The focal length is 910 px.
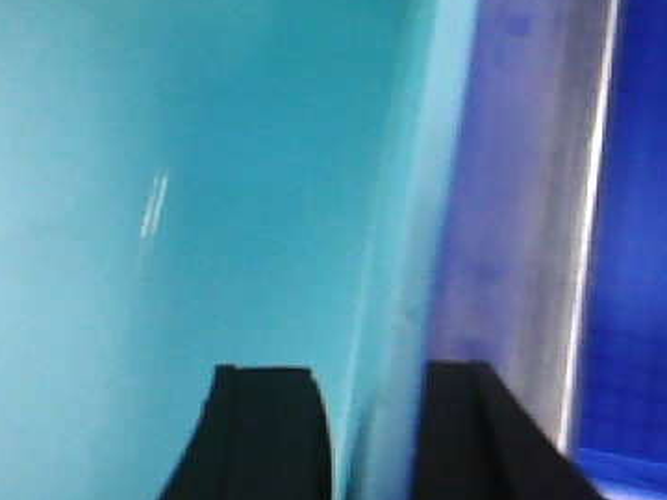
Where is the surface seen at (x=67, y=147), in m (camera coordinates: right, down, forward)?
(-0.061, -0.024, 0.212)

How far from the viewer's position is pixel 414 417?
0.323 ft

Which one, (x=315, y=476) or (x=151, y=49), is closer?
(x=315, y=476)

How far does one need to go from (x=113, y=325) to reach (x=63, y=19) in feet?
0.236

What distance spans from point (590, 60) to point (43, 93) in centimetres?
12.8

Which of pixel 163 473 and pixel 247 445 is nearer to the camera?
pixel 247 445

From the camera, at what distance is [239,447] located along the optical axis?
9.8 cm

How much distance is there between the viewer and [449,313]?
0.759 ft

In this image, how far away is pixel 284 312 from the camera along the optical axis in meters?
0.216

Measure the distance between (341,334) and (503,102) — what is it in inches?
2.71

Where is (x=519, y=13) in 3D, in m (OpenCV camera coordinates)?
(0.046, -0.058, 0.220)

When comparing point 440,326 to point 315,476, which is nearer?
point 315,476

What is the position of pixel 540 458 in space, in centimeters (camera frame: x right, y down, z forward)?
(2.0, 2.1, 9.3)

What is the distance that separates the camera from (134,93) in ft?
0.695

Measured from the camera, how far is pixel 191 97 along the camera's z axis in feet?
0.700

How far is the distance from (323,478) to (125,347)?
12.9 cm

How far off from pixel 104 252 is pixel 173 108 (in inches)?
1.46

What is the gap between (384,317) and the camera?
0.339 feet

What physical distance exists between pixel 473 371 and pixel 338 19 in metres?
0.131

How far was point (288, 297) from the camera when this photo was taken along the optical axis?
21.7cm

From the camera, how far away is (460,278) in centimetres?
23.0
